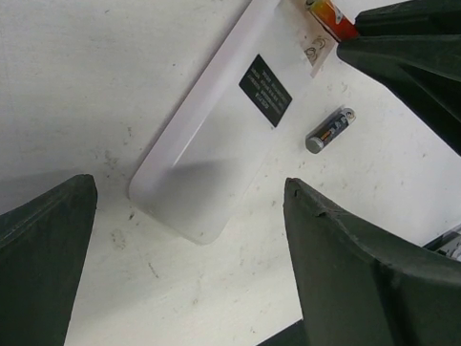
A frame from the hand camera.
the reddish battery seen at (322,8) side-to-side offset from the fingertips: right by 58 mm
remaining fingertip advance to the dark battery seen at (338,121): 91 mm
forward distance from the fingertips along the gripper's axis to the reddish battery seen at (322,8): 83 mm
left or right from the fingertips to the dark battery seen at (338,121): right
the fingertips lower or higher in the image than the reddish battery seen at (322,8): lower
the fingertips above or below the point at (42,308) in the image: above
